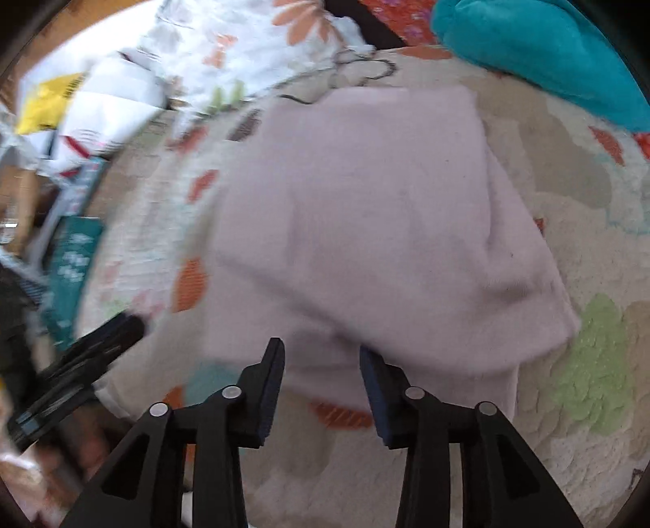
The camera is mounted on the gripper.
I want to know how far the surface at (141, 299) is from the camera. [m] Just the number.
0.255
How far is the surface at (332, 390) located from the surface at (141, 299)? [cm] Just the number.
26.9
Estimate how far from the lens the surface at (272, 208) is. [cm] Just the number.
14.1
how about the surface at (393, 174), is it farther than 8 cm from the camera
Yes
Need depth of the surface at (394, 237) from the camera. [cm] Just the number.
11.9
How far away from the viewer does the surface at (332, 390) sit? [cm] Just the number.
12.7
